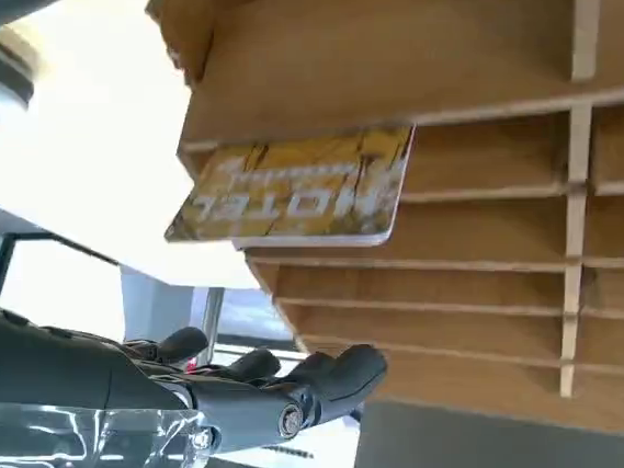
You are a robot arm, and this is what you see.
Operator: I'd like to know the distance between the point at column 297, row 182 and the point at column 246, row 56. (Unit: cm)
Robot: approx 5.1 cm
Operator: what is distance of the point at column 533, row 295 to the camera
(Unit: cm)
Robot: Around 15.2 cm.
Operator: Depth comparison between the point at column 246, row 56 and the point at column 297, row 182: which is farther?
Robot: That's the point at column 246, row 56.
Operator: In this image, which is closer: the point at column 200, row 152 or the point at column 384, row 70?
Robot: It's the point at column 384, row 70.
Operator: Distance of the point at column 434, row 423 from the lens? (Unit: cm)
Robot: I'd say 28.8 cm.
